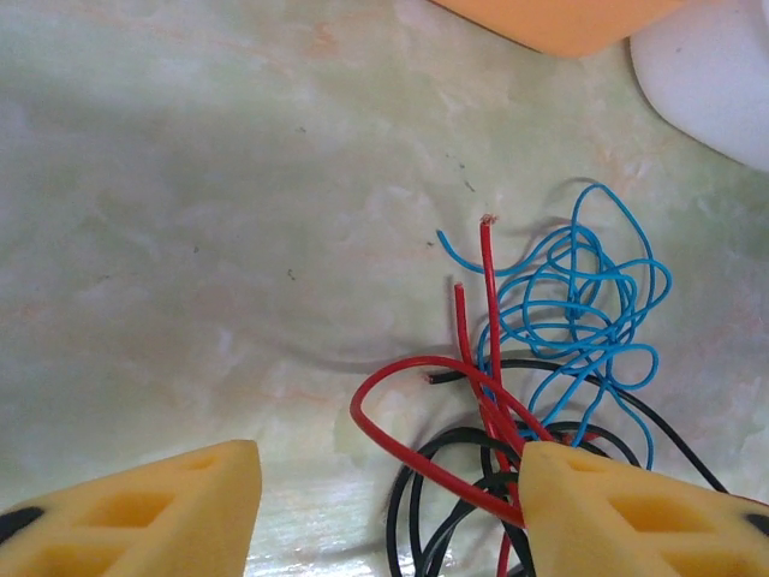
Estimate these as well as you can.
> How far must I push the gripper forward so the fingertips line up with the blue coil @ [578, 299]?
106 millimetres
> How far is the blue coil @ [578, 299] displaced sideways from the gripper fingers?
80 millimetres right
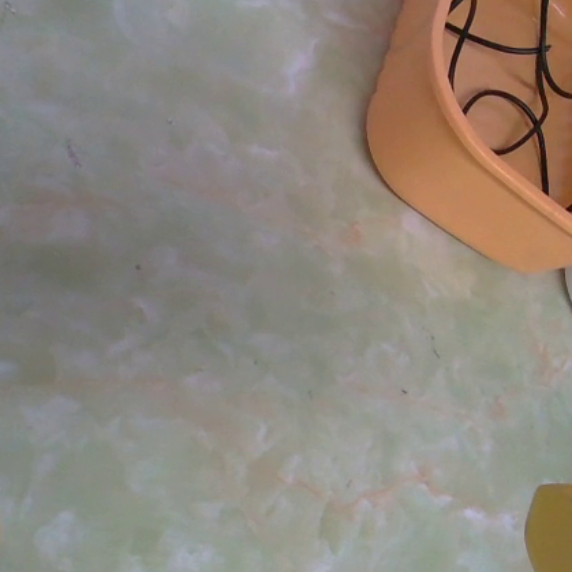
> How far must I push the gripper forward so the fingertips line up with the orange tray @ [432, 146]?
169 millimetres
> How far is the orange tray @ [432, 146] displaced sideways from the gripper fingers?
73 millimetres right
